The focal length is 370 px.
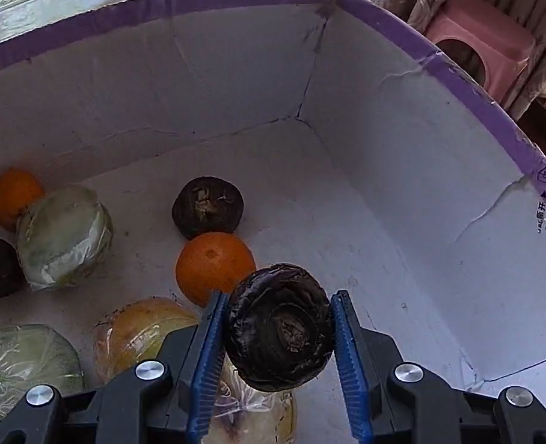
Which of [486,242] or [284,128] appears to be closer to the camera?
[486,242]

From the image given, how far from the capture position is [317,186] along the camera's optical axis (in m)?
0.248

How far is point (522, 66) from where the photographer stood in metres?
0.786

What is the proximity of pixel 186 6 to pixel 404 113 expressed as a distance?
13.5 cm

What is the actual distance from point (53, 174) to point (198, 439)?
8.08 inches

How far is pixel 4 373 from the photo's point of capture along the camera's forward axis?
0.410 ft

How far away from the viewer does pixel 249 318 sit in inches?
4.16

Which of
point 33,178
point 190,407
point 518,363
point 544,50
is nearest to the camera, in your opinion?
point 190,407

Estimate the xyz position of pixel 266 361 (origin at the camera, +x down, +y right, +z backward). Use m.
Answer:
(0.041, -0.002, -0.102)

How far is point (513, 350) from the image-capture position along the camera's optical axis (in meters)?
0.162

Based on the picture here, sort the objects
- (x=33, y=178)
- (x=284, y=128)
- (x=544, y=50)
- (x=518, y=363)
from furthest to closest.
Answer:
(x=544, y=50)
(x=284, y=128)
(x=33, y=178)
(x=518, y=363)

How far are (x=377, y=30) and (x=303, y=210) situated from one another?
0.398 ft

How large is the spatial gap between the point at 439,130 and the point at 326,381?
0.485 ft

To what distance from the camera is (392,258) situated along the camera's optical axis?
0.227 m

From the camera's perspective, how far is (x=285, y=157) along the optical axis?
0.258 metres

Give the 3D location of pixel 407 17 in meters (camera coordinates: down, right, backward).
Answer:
(-0.574, 0.378, -0.878)

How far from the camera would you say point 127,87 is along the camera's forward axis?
0.190 metres

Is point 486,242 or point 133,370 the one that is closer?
point 133,370

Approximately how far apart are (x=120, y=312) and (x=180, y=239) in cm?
6.8

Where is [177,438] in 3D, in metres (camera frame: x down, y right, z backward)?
(0.045, -0.020, -0.065)

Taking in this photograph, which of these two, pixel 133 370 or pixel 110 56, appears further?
pixel 110 56

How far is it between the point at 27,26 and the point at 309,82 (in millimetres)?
191

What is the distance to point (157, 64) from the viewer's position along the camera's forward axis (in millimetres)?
188
